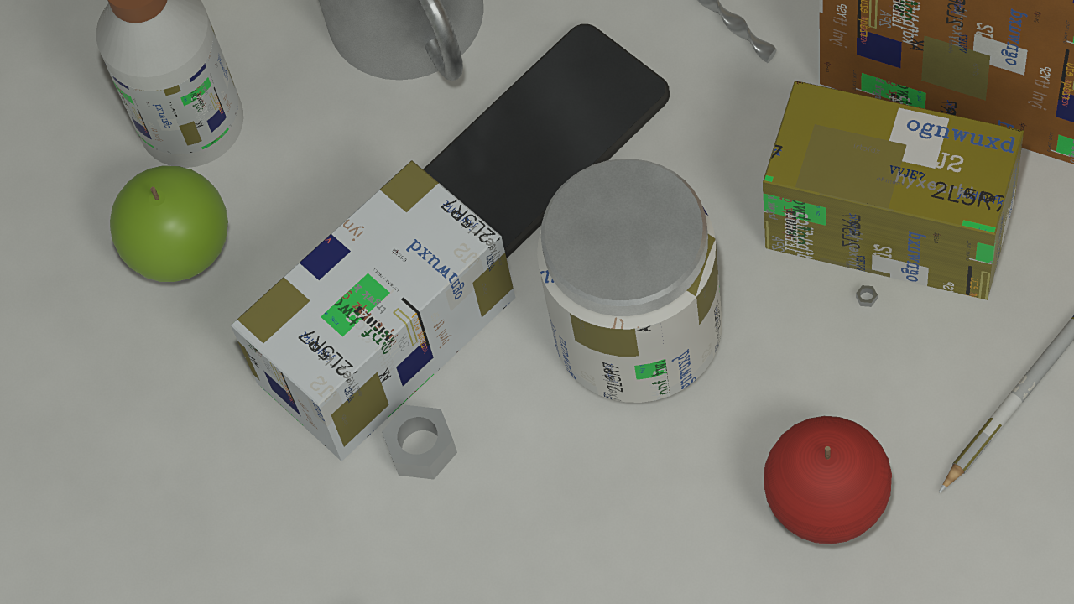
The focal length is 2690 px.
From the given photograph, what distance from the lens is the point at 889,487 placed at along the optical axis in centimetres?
130.3

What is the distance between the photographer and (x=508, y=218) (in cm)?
141.9

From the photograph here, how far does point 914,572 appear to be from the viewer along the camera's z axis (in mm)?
1319

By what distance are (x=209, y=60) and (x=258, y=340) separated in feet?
0.53

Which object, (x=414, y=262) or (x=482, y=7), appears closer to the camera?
(x=414, y=262)

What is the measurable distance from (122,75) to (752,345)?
1.155ft

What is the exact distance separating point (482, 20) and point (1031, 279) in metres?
0.33

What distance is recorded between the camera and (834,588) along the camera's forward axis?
1319mm

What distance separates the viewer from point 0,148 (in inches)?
58.18

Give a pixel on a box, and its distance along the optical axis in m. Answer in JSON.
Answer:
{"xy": [891, 189], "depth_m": 1.331}

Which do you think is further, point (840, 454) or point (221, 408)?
point (221, 408)

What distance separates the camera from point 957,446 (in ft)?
4.42

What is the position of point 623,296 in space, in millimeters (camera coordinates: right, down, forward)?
(41, -3, 1275)

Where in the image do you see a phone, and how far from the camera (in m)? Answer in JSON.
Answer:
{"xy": [549, 131], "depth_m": 1.440}

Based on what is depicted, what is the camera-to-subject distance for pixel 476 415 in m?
1.38

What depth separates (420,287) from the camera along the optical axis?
1.33 metres

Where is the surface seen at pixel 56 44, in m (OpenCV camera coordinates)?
(-0.269, -0.144, 1.505)

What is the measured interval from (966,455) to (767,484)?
10.6 cm

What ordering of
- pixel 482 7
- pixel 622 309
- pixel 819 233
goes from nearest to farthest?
pixel 622 309 < pixel 819 233 < pixel 482 7
